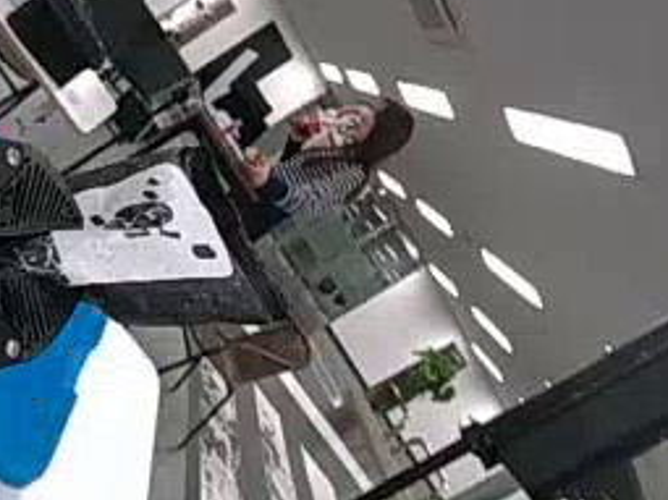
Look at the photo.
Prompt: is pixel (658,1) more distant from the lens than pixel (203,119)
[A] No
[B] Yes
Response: [B] Yes

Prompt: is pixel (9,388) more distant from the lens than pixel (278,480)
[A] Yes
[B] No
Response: [B] No

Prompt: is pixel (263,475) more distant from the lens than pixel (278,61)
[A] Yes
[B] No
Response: [B] No

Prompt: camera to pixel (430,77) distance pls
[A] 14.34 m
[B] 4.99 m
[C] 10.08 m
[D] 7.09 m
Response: [B] 4.99 m

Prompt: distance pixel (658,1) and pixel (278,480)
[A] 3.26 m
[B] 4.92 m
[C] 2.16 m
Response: [A] 3.26 m

